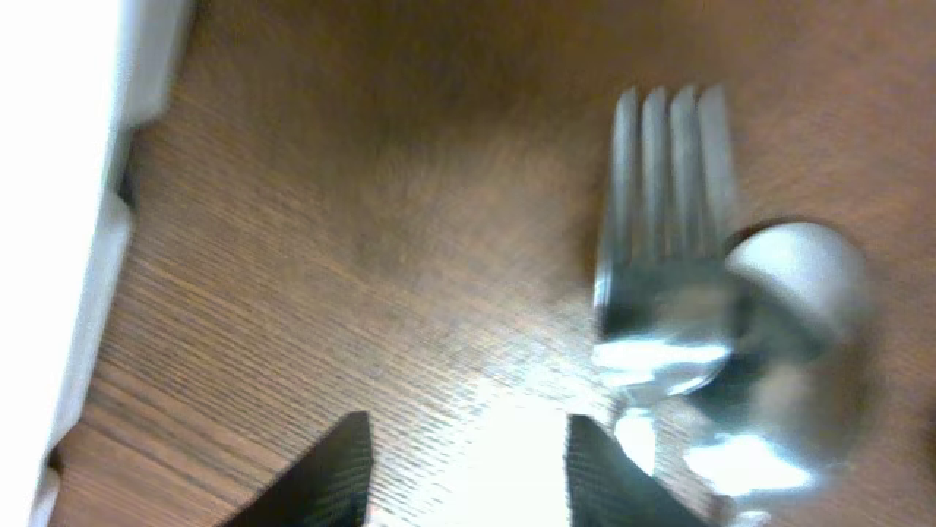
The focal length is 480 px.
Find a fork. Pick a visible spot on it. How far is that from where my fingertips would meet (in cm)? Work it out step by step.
Where the fingertips would meet: at (462, 436), depth ≈ 9.5 cm
Fork: at (664, 283), depth ≈ 10.6 cm
Forward = object depth - fingertip depth = 10.6 - 9.5 = 1.1 cm
Right of the fingertips ≈ 4.5 cm
Down from the fingertips ≈ -3.0 cm
Distance = sqrt(forward^2 + right^2 + down^2) = sqrt(1.1^2 + 4.5^2 + (-3.0)^2) = 5.5 cm
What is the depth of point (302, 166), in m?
0.11
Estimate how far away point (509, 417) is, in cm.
12.9
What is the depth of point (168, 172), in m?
0.12
